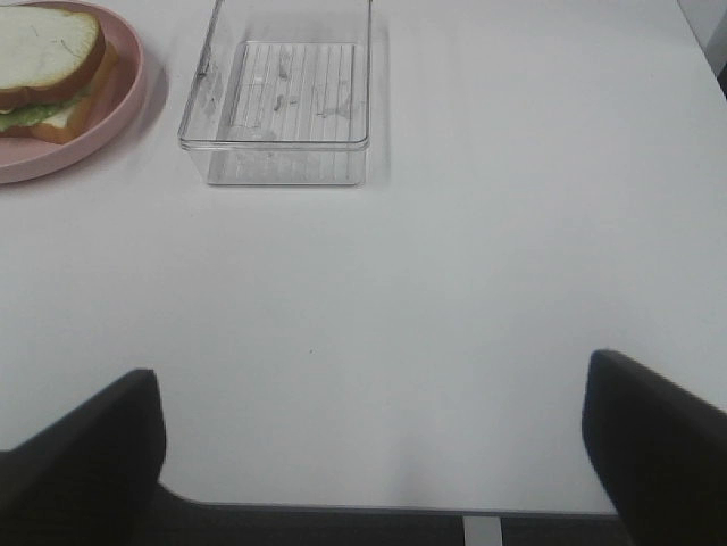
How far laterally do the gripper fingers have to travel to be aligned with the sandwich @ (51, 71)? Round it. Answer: left: 0.23 metres
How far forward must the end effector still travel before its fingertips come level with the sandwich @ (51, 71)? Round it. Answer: roughly 0.36 metres
